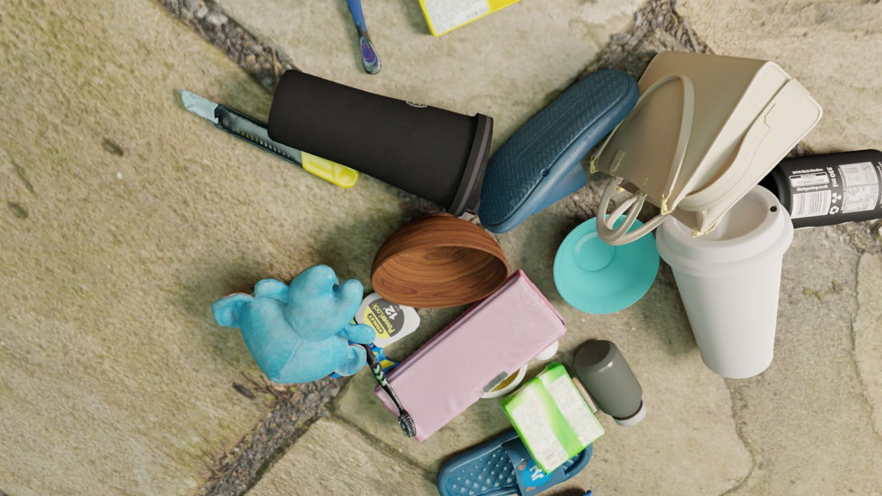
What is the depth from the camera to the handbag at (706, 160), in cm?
61.5
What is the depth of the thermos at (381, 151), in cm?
63.6
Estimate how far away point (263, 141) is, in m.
0.651
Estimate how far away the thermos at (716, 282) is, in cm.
71.1
